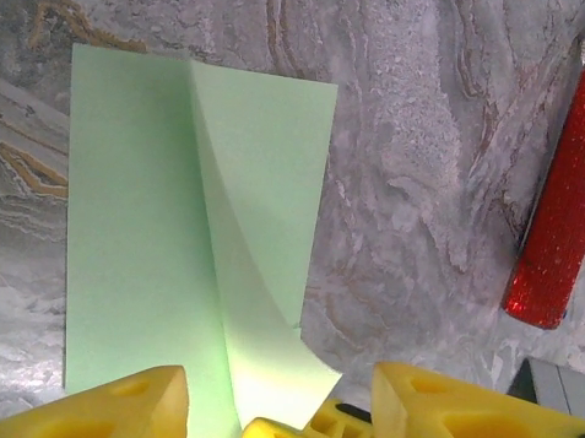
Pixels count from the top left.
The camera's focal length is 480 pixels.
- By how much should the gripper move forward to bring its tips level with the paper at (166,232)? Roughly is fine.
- 66 millimetres
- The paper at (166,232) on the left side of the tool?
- yes
